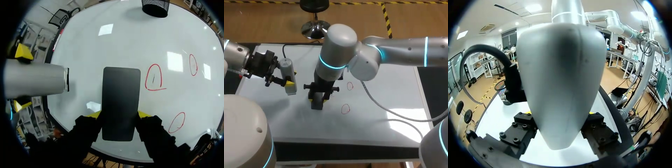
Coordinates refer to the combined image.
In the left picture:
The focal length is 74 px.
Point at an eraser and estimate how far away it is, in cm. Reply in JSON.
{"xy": [120, 98], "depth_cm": 8.6}
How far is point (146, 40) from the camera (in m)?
0.128
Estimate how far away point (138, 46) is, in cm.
13.3
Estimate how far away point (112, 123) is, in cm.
8.7
